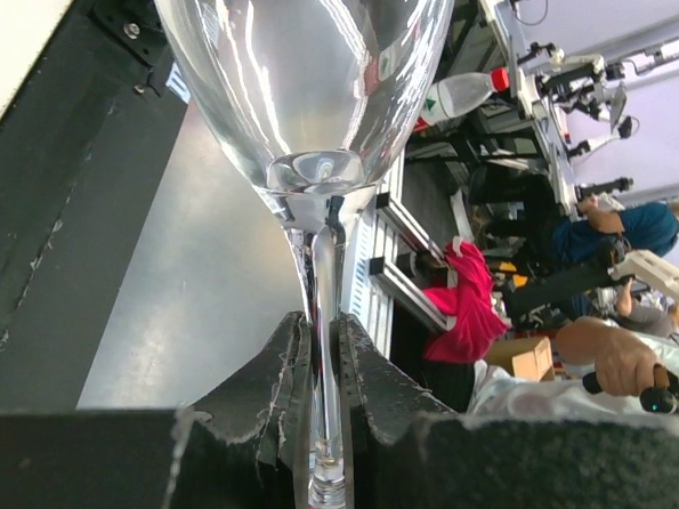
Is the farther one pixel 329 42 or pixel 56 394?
pixel 56 394

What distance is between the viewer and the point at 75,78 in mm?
404

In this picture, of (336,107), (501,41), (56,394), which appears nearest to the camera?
(336,107)

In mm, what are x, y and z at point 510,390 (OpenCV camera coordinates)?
(367, 293, 1060)

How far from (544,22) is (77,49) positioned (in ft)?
8.88

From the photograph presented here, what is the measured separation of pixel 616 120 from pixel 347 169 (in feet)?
10.94

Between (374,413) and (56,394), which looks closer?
(374,413)

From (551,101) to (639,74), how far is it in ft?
2.29

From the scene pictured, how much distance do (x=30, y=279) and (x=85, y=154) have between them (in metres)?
0.11

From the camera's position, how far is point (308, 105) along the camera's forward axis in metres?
0.10

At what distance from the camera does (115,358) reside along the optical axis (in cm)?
39.0

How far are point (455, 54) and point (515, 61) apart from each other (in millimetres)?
564

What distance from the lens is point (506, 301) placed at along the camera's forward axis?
1004 mm

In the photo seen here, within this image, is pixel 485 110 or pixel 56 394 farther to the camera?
pixel 485 110

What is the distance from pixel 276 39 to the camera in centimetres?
9.3

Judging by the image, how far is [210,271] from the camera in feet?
1.63

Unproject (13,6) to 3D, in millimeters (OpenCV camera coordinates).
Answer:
(-248, -188, 370)

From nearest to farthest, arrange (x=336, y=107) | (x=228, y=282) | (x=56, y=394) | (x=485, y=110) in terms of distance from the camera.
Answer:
(x=336, y=107) < (x=56, y=394) < (x=228, y=282) < (x=485, y=110)

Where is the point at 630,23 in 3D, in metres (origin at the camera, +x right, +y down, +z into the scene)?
(1.443, -1.147, 2.462)

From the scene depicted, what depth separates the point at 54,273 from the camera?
36.0 centimetres

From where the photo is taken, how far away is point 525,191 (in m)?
3.24

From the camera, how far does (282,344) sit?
11.2 cm

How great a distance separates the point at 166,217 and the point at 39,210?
0.381 feet
